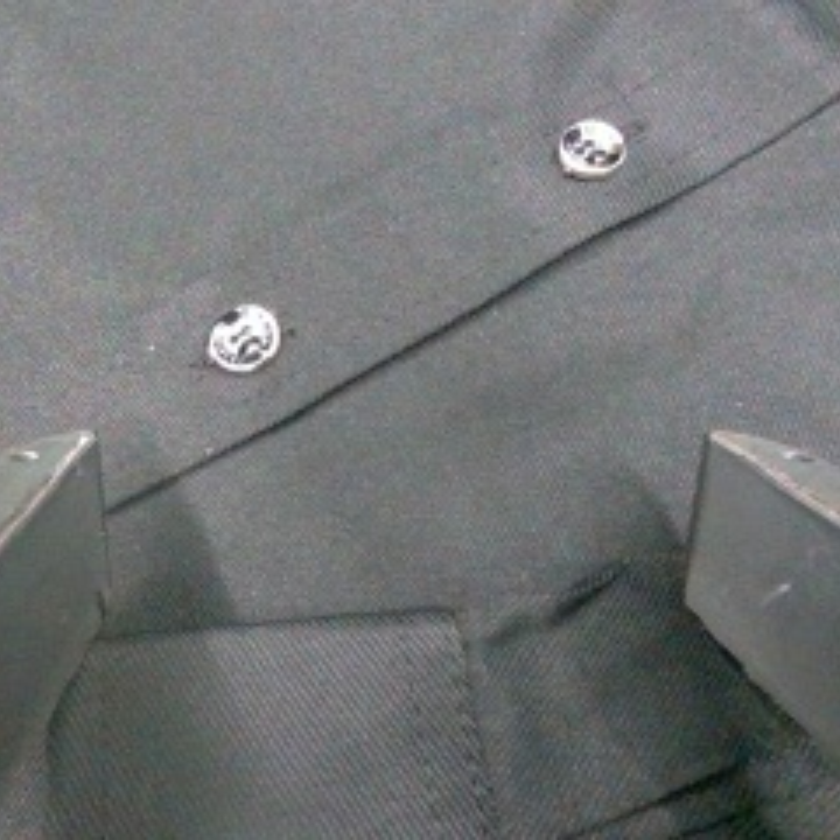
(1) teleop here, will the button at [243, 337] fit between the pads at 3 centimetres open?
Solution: yep
